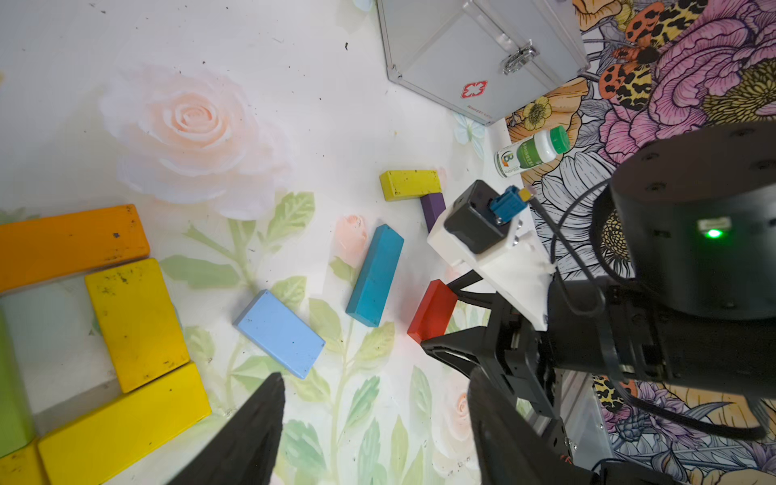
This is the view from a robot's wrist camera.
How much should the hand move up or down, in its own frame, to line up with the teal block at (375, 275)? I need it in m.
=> Move the gripper 0.057 meters down.
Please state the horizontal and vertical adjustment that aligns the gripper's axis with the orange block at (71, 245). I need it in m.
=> Move 0.155 meters left and 0.022 meters up.
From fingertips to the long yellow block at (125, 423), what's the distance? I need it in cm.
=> Something like 13.7 centimeters.
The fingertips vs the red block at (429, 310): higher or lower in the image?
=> In the image, the fingertips appear lower than the red block at (429, 310).
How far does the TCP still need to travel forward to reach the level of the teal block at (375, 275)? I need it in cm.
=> Close to 14.7 centimeters.
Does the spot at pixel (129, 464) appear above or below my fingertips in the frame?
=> The spot at pixel (129, 464) appears below the fingertips in the frame.
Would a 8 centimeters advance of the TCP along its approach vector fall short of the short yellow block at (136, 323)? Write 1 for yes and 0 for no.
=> 0
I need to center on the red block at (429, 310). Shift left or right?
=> Right, no doubt.
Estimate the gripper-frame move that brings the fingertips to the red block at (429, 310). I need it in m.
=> You'd move 0.047 meters right, 0.091 meters down and 0.141 meters forward.
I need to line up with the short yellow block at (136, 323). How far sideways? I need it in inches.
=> 5.1 inches left, approximately.
